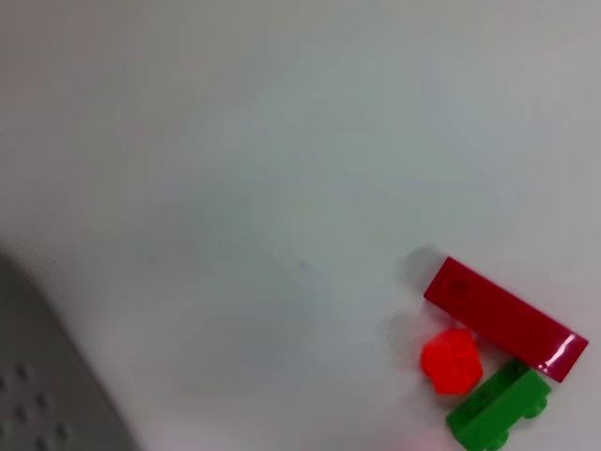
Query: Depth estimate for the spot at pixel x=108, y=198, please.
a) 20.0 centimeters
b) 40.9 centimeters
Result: a
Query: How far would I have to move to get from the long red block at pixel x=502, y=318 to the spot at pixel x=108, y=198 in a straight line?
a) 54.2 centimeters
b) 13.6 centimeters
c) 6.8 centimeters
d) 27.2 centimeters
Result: b
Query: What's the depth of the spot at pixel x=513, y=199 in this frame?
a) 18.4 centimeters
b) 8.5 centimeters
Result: a
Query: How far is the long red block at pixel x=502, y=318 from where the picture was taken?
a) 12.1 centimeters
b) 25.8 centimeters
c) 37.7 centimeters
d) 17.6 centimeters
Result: d
